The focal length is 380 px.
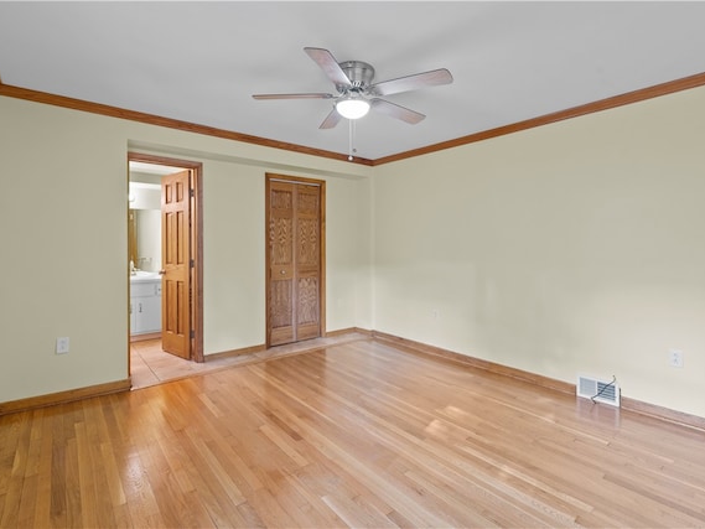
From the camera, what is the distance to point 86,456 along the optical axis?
7.19ft

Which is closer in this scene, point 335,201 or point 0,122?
point 0,122

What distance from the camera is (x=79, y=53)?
2.24 metres

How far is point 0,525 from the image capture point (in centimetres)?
164

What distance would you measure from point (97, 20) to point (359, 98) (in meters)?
1.50

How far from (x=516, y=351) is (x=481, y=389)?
2.06ft

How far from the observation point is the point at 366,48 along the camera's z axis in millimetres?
2242

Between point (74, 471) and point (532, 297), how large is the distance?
12.2ft

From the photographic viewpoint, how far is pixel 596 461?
7.53 feet

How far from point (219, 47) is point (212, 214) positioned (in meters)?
2.12

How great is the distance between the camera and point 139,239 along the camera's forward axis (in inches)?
229

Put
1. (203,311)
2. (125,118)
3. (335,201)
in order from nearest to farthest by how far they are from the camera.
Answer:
(125,118), (203,311), (335,201)

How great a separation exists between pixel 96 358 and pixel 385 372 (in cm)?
263

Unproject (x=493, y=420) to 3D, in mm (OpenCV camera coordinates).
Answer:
(1026, 1141, 2798)

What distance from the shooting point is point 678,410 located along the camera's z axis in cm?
283

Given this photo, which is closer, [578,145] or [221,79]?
[221,79]

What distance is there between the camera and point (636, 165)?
2977 millimetres

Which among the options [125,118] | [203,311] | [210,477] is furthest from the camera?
[203,311]

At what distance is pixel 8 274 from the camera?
2.70 m

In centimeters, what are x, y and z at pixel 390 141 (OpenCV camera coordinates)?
(42, -138, 426)

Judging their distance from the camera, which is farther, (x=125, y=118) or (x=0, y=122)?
(x=125, y=118)

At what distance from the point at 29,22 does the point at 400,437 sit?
10.6 ft

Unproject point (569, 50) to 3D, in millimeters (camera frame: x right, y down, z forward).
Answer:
(1300, -1289, 2326)
